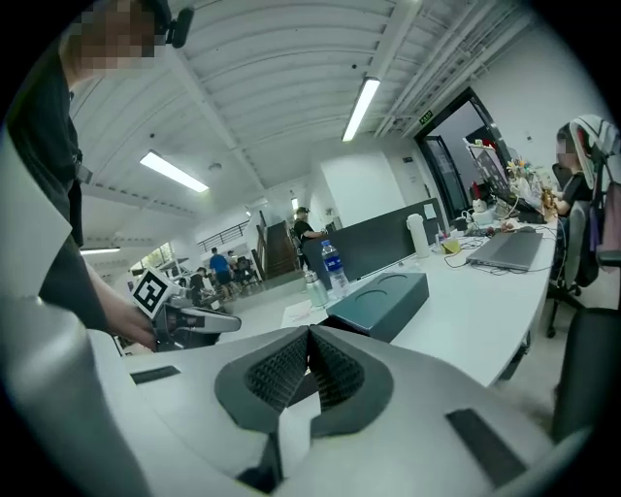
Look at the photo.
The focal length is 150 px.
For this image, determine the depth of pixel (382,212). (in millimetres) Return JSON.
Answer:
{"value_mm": 2632}
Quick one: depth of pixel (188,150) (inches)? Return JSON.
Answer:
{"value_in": 58.0}
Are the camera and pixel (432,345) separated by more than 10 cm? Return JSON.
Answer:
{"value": true}
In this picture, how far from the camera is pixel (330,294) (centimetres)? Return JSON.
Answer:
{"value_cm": 58.6}
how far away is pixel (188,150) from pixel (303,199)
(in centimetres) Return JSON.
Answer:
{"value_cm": 289.2}
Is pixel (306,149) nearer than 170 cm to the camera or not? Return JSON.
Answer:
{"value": false}
